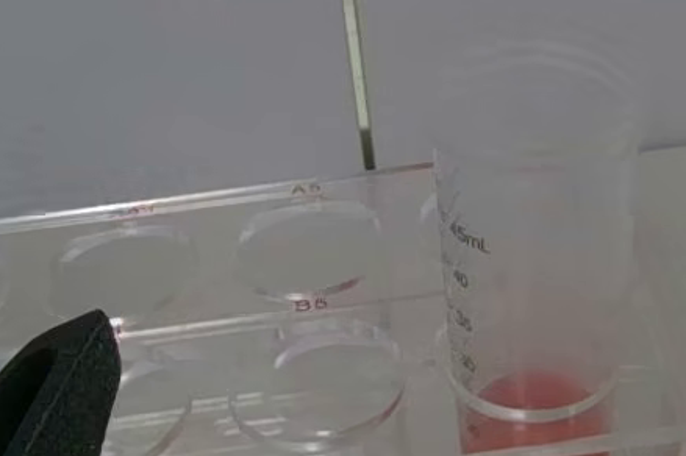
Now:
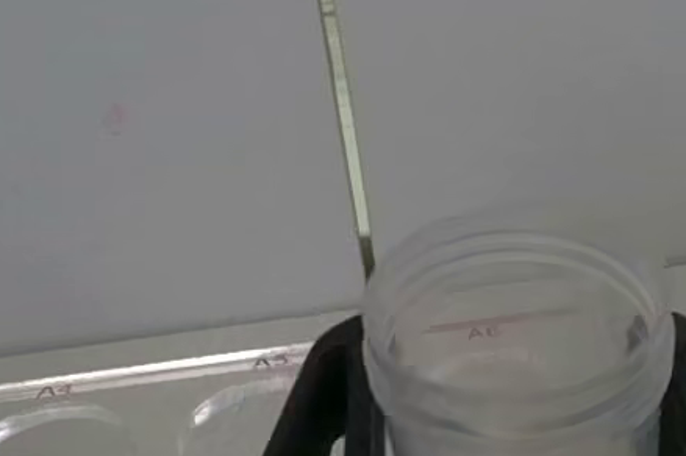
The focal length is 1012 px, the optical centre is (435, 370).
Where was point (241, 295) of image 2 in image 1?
[283, 137]
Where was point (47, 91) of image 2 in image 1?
out of view
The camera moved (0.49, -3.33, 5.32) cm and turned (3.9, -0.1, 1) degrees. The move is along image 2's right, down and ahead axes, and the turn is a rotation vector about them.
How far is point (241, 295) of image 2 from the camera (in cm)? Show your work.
Same point in image 1: (283, 137)
Lens distortion: small
With the camera's turn undone = (283, 137) rotated by (-3.9, 0.1, -1) degrees = (283, 211)
Parallax in y = 211 − 295 = -84 px
Pixels from centre = 211 − 370 = -159 px
Depth = (focal length × move down − pixels from centre × move ahead) ÷ parallax = (1012 × (-3.33) − (-159) × 5.32) ÷ (-84) = (-3369.96 − (-845.88)) ÷ (-84) = -2524.08 ÷ (-84) = 30.0 cm
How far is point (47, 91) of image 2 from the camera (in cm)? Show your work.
Same point in image 1: out of view, so can't triangulate
Depth by eye ≈ 25.1 cm
